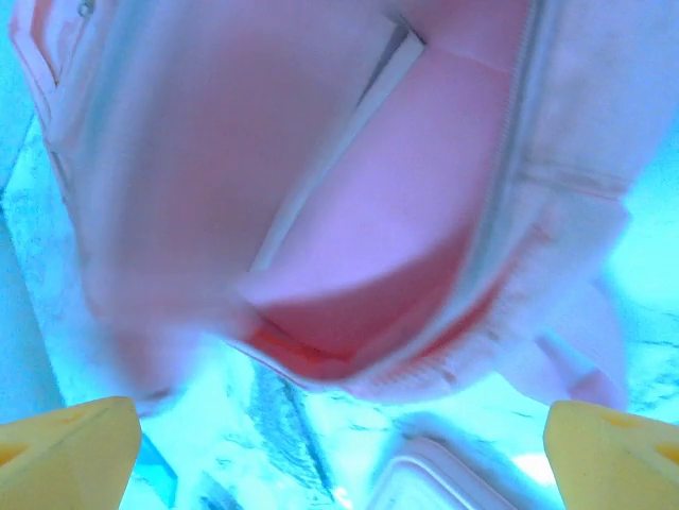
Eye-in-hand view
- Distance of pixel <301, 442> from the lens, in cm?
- 31.7 cm from the camera.
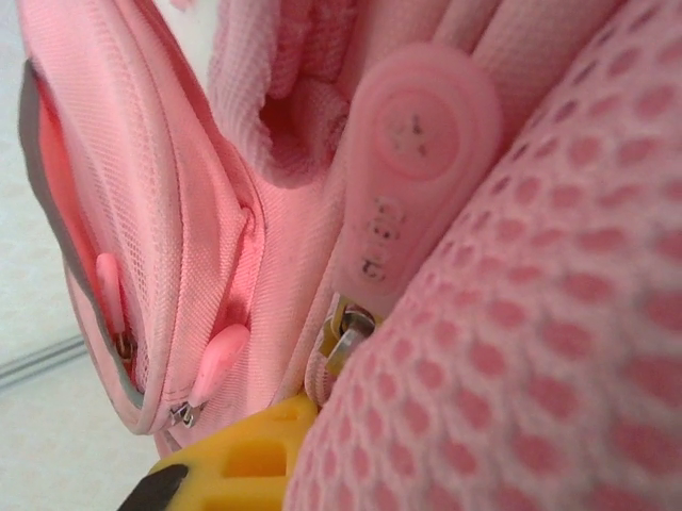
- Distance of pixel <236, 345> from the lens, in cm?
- 12.6 cm from the camera.
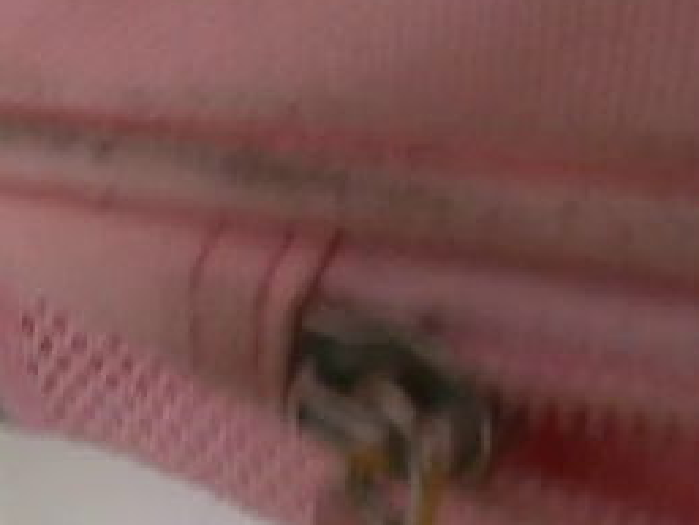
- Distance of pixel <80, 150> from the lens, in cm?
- 7.4 cm from the camera.
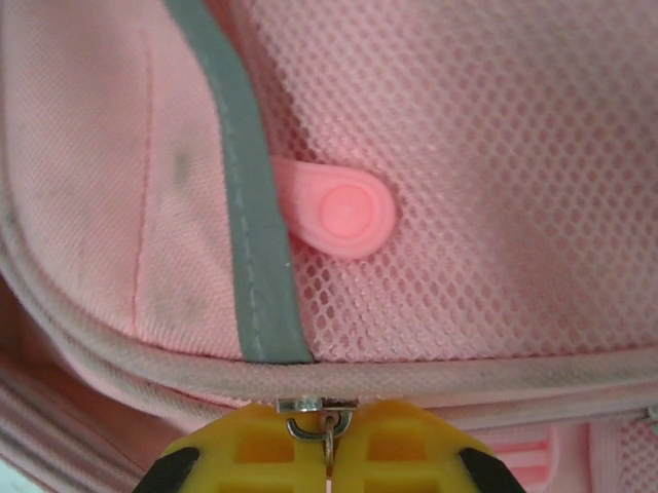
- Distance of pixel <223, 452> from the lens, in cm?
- 6.2 cm from the camera.
